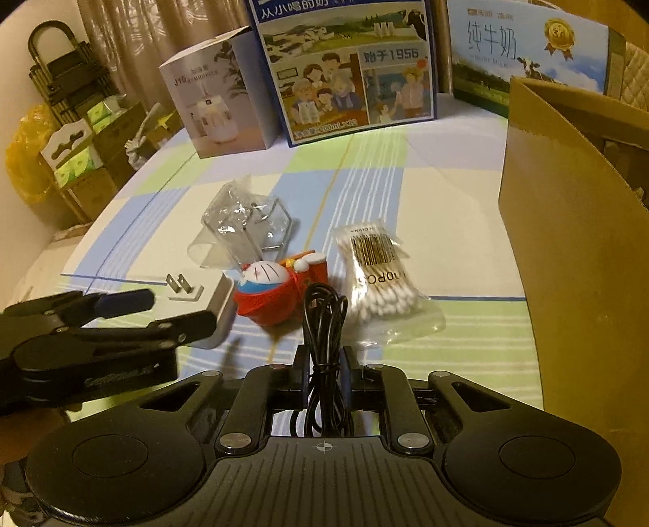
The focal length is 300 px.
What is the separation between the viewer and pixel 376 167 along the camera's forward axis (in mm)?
330

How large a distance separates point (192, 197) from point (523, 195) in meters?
0.384

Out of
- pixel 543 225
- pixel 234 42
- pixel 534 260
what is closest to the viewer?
pixel 543 225

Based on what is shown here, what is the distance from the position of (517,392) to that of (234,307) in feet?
0.711

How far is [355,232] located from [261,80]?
0.304 meters

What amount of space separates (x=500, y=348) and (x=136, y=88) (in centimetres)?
201.8

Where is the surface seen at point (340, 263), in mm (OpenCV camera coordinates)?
(14, -14, 250)

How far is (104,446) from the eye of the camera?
4.5cm

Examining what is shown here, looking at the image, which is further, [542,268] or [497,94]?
[497,94]

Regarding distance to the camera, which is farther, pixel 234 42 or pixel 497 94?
pixel 497 94

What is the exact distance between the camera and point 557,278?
0.441ft

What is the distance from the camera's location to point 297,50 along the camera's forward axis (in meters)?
0.297

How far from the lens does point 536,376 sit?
0.505 ft

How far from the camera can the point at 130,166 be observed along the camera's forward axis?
3.260ft

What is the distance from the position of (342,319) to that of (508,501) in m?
0.124

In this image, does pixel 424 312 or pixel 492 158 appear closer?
pixel 424 312

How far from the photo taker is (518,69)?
289mm

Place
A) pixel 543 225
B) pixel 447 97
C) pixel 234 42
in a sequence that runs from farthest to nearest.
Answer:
pixel 447 97 → pixel 234 42 → pixel 543 225

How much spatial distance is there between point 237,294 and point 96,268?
0.938ft

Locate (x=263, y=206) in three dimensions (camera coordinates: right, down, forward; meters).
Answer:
(-0.049, -0.062, 0.245)

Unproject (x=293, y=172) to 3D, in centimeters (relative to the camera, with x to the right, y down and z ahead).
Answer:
(-3.5, -13.3, 35.8)

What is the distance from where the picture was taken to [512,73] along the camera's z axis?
0.304 metres

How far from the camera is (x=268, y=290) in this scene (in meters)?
0.197
